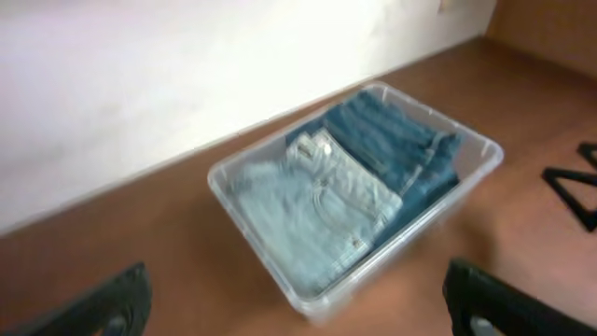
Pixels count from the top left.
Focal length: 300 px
Prompt: How far across, left or right, is the blue garment at (405, 150) from the jaws?
Response: right by 17 cm

Prompt: State whether the denim at (320, 206) appears left or right of the gripper.
Response: right

Prompt: please estimate depth for the denim at (320, 206)
Response: 44 cm

